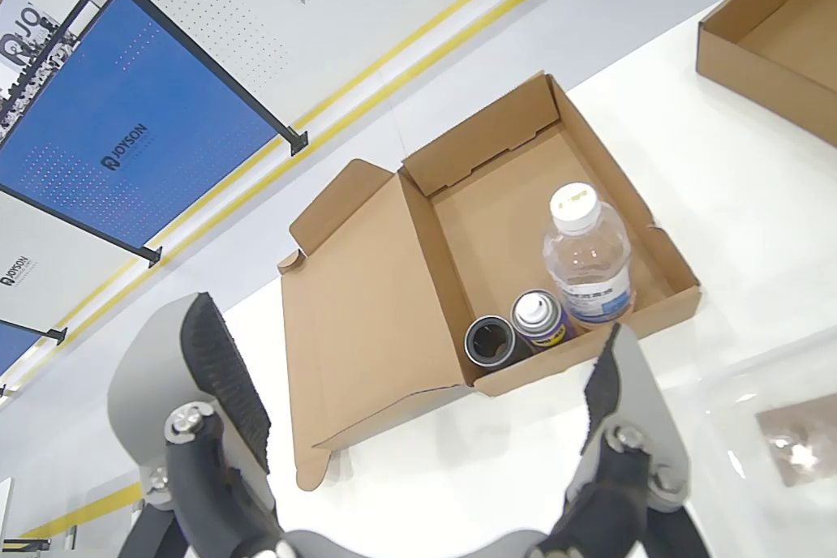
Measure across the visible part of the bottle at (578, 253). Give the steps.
True size ≈ 6.2 cm
Opposite edges: (543, 254), (630, 252)
Size in the image = sqrt((630 - 543)^2 + (254 - 252)^2) = 87 px
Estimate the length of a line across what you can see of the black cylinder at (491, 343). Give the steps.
True size ≈ 5.4 cm
Opposite edges: (473, 322), (510, 364)
Size in the image = sqrt((510 - 473)^2 + (364 - 322)^2) = 56 px
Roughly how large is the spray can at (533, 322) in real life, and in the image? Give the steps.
True size ≈ 4.2 cm
Opposite edges: (517, 331), (562, 308)
Size in the image = sqrt((562 - 517)^2 + (331 - 308)^2) = 51 px
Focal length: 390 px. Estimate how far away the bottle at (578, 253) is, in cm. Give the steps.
Depth = focal length * true size / size in the image = 390 * 6.2 / 87 = 27.8 cm
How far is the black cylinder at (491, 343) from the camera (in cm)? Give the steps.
Depth = focal length * true size / size in the image = 390 * 5.4 / 56 = 37.6 cm
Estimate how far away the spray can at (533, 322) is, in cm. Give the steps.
Depth = focal length * true size / size in the image = 390 * 4.2 / 51 = 32.1 cm
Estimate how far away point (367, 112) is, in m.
2.163
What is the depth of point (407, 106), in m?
2.001
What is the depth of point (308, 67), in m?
2.076
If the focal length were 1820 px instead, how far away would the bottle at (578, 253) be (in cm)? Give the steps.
Depth = focal length * true size / size in the image = 1820 * 6.2 / 87 = 129.7 cm
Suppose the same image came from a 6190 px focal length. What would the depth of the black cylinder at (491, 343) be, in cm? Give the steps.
Depth = focal length * true size / size in the image = 6190 * 5.4 / 56 = 596.9 cm
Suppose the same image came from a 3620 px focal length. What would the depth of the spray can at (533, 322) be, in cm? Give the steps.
Depth = focal length * true size / size in the image = 3620 * 4.2 / 51 = 298.1 cm
